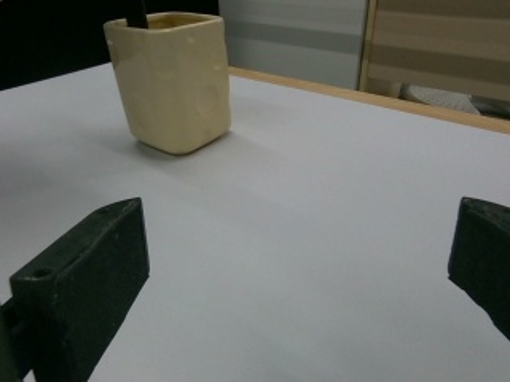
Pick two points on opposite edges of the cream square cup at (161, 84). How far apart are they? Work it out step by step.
Real size: about 9.5 cm
Endpoints: (121, 91), (226, 74)
Size in pixels = sqrt((226 - 121)^2 + (91 - 74)^2) = 106 px
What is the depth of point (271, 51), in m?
1.631
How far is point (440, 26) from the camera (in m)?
1.221
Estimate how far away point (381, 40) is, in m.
1.362
